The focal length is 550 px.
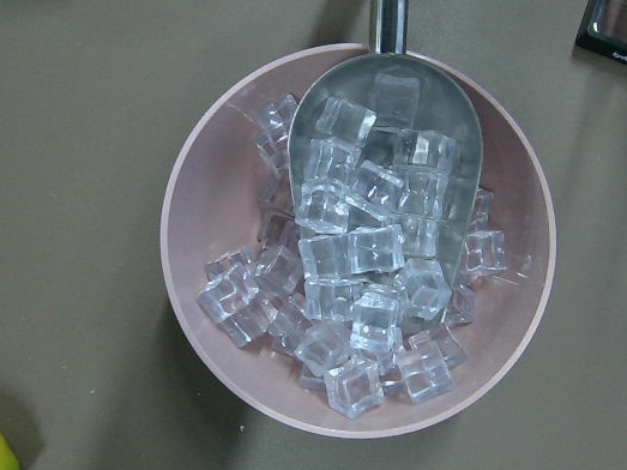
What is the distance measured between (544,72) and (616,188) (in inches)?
3.80

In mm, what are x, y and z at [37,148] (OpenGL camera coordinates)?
(-184, 58, -378)

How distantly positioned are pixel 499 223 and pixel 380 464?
172 mm

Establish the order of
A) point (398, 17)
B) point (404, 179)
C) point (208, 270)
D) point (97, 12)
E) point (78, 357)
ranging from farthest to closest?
1. point (97, 12)
2. point (78, 357)
3. point (208, 270)
4. point (404, 179)
5. point (398, 17)

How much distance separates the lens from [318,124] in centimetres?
29.2

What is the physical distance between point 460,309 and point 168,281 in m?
0.168

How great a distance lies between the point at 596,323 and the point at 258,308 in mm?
232

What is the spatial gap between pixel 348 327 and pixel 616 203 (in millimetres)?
225

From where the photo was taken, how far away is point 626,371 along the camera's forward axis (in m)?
0.365

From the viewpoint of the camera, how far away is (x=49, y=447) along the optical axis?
35.4 cm

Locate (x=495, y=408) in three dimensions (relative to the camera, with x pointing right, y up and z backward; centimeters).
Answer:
(12.0, -11.5, -36.1)

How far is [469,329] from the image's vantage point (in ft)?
1.059

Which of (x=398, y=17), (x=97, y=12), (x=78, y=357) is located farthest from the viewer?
(x=97, y=12)

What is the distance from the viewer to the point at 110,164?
37.7 cm

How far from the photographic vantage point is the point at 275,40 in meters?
0.390

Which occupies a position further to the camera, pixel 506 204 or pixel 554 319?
pixel 554 319

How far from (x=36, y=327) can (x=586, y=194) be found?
37.9 cm

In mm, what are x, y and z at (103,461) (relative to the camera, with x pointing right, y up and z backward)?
(-132, -143, -353)

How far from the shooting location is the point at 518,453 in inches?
14.07

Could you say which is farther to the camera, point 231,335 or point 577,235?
point 577,235

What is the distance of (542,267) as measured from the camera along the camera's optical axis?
0.287m

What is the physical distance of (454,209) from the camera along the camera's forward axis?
28.9cm

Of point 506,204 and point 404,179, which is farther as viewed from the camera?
point 506,204
